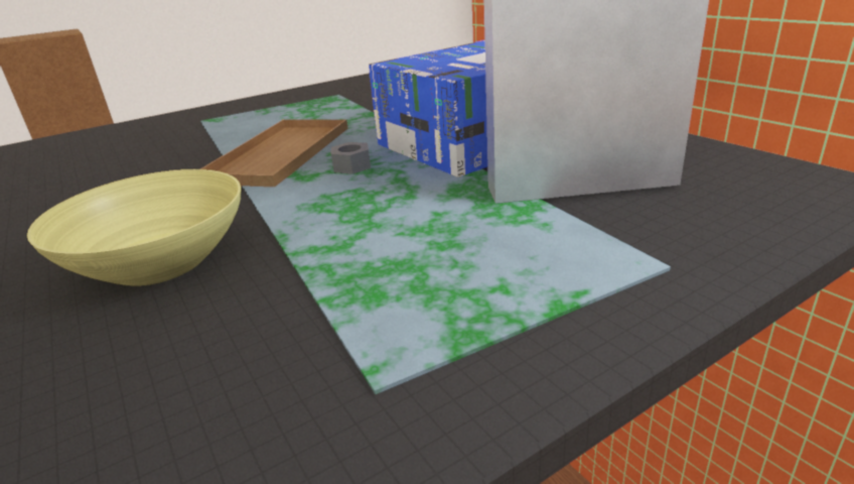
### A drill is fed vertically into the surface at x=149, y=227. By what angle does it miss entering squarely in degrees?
44

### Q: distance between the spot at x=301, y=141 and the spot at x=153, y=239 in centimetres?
25.5

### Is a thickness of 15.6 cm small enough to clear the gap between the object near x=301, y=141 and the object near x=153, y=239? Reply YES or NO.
NO

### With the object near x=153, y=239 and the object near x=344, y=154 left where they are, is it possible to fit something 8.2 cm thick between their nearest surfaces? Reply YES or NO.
YES

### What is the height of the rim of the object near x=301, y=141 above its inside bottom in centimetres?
1.0

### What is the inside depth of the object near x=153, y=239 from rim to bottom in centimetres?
4.3

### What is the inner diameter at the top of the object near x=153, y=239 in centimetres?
14.1

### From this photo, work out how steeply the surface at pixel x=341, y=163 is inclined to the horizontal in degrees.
90

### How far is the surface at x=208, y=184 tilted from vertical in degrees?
26

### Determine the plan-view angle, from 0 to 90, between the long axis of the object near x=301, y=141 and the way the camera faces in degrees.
17

